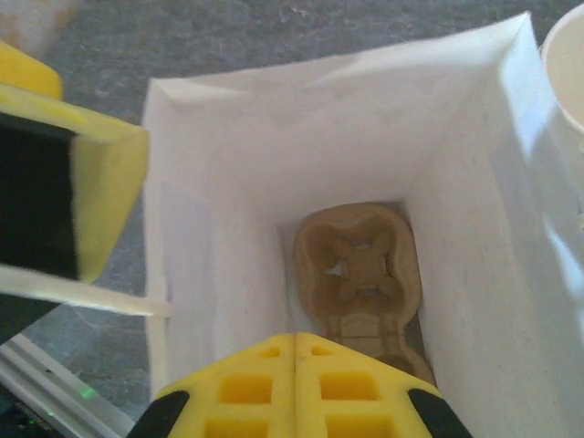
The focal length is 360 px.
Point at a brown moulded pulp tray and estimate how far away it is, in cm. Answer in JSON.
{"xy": [356, 260], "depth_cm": 33.5}
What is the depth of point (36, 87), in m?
0.119
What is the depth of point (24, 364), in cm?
37.9
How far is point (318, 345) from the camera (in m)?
0.082
